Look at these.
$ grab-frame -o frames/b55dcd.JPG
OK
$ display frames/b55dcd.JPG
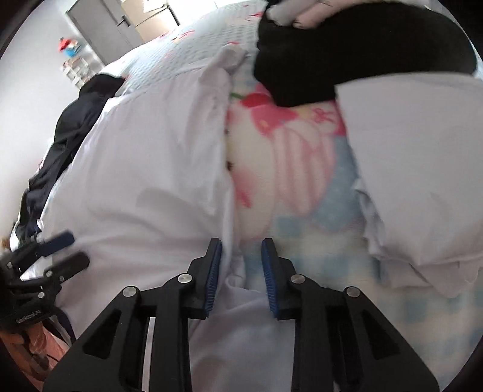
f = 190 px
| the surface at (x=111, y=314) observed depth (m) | 0.050 |
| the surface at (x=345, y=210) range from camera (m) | 0.097 |
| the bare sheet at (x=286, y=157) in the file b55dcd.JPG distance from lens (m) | 0.129 |
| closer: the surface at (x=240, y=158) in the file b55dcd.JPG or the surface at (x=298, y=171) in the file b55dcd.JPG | surface at (x=298, y=171) in the file b55dcd.JPG |
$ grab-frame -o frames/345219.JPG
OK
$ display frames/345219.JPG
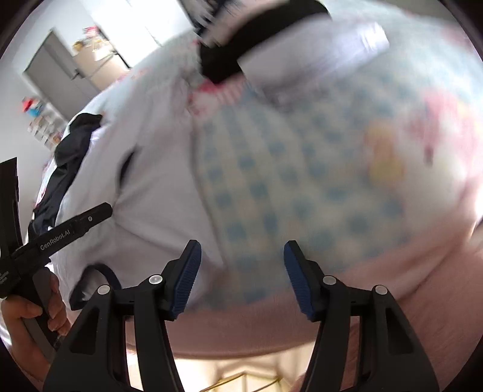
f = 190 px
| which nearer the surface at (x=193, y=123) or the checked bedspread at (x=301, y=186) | checked bedspread at (x=301, y=186) |
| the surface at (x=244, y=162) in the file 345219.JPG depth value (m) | 0.170 |
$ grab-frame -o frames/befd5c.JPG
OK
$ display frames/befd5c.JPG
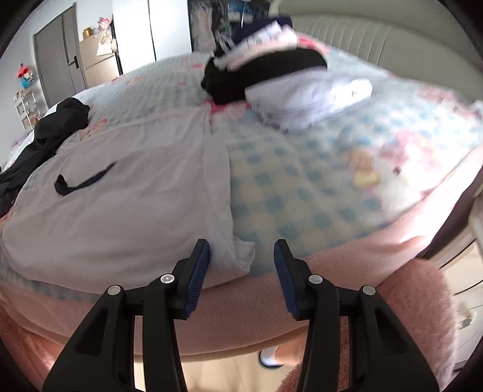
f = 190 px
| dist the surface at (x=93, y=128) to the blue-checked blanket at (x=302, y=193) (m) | 0.512 |
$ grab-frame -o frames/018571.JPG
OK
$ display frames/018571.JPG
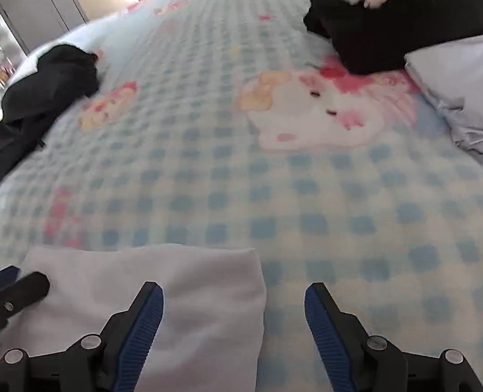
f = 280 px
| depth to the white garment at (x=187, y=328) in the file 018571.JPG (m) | 0.121 |
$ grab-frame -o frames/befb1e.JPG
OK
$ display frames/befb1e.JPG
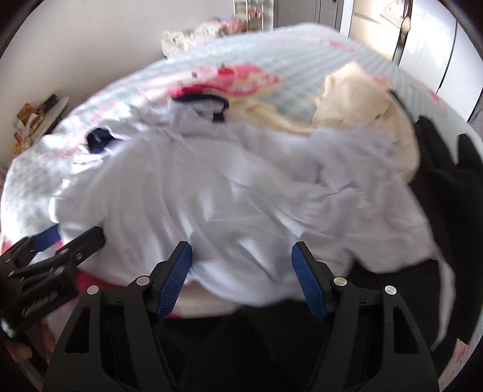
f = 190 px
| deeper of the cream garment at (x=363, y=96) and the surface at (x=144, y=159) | cream garment at (x=363, y=96) |
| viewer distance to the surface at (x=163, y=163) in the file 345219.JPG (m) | 0.198 |
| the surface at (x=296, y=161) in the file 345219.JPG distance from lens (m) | 0.152 |
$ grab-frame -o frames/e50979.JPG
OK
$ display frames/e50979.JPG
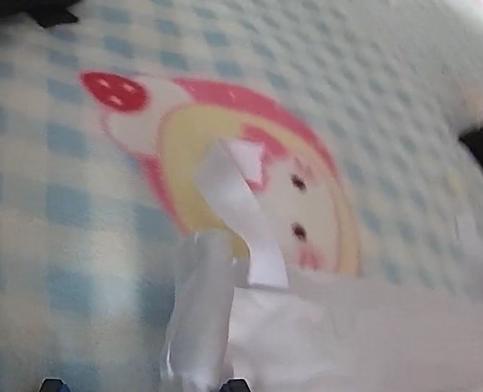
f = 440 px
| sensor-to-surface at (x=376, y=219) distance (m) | 0.217 |
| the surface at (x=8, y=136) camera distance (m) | 0.132 |
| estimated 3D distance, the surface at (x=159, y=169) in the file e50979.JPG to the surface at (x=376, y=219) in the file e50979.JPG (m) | 0.115 |
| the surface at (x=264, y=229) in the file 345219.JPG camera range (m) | 0.138 |
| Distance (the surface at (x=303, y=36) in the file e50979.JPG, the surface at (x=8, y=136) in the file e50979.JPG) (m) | 0.240 |
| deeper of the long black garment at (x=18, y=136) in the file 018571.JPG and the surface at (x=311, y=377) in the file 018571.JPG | long black garment at (x=18, y=136) in the file 018571.JPG |
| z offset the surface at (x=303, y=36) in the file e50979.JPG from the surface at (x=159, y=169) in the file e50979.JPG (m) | 0.152 |
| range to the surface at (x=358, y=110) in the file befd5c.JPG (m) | 0.201 |
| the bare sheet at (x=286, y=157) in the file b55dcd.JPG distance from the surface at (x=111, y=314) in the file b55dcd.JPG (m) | 0.139 |
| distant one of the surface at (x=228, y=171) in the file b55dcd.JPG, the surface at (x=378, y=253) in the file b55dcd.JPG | surface at (x=228, y=171) in the file b55dcd.JPG |
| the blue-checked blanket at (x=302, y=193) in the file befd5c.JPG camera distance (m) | 0.159 |
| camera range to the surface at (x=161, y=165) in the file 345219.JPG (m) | 0.196 |
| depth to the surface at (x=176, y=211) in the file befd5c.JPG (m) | 0.149 |
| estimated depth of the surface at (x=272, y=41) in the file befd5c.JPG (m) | 0.293 |
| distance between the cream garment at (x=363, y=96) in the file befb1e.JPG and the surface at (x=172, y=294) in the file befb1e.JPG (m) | 0.354 |
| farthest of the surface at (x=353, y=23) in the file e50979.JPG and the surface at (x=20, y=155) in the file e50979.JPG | surface at (x=353, y=23) in the file e50979.JPG |
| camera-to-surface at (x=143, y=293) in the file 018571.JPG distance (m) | 0.094 |
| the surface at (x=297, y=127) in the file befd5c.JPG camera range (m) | 0.239 |
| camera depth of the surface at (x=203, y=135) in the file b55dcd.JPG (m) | 0.162 |
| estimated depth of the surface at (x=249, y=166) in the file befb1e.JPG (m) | 0.138 |
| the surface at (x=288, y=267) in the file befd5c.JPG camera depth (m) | 0.088 |
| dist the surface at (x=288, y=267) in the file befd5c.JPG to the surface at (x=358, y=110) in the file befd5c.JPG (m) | 0.241 |
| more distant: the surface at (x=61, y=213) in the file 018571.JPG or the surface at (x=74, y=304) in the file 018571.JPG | surface at (x=61, y=213) in the file 018571.JPG |
